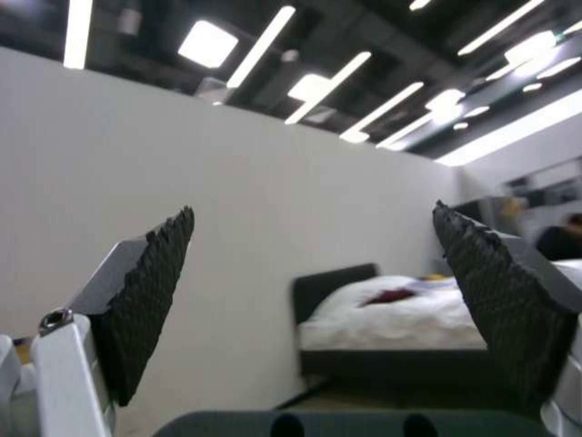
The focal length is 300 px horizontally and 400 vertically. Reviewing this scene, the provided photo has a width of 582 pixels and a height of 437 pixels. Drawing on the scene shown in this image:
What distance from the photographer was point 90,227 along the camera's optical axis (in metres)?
1.834

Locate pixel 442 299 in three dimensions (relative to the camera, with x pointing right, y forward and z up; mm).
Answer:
(890, 1740, -361)

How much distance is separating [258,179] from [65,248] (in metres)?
1.494

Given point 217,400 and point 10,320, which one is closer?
point 10,320

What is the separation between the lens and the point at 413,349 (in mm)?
1796

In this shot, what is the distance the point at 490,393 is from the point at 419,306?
47.0cm

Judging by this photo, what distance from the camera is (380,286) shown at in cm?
257.8

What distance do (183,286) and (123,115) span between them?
101.3 centimetres

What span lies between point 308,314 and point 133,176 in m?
1.670

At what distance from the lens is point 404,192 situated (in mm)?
4362

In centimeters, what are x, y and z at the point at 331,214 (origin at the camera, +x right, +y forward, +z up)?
(44.2, 327.0, 3.0)

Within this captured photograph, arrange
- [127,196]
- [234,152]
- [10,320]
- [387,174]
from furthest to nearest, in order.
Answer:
[387,174] → [234,152] → [127,196] → [10,320]

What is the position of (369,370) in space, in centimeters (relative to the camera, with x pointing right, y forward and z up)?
(54.7, 207.4, -80.6)

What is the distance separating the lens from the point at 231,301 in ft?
7.608

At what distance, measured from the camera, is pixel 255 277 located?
2504 mm

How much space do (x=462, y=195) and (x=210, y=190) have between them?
5018mm

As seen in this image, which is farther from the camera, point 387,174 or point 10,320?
point 387,174

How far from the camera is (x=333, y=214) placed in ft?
10.763

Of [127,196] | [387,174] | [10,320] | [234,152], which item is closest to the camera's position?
[10,320]

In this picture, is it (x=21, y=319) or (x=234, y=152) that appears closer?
(x=21, y=319)

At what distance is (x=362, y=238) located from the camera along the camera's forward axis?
3523 mm

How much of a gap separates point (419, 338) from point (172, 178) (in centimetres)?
189.3

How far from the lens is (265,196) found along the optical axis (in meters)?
2.742
